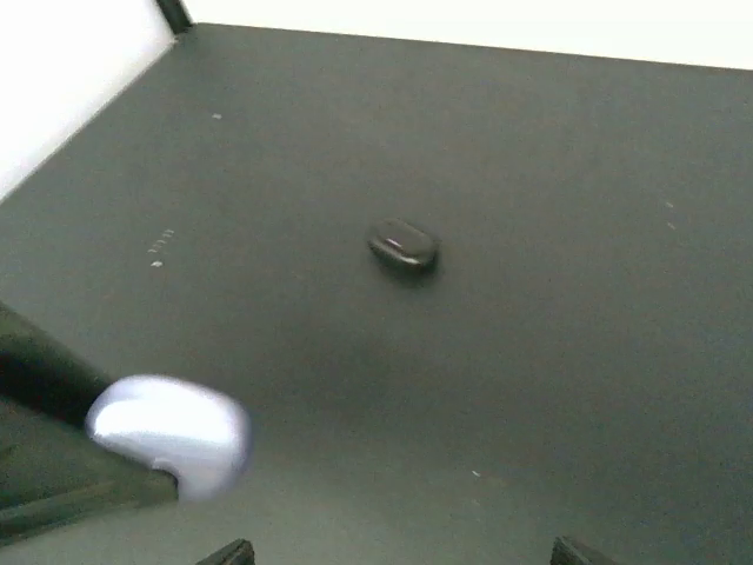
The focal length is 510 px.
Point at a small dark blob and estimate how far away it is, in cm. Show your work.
Position in the image: (404, 246)
Endpoints: (392, 267), (412, 226)
Apparent size = sqrt((412 - 392)**2 + (267 - 226)**2) = 46 px
Real size ~ 3.9 cm
Depth = focal length * real size / apparent size = 510 * 3.9 / 46 = 43.2 cm
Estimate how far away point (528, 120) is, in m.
0.52
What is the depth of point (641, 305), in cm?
37.5
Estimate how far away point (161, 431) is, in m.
0.19
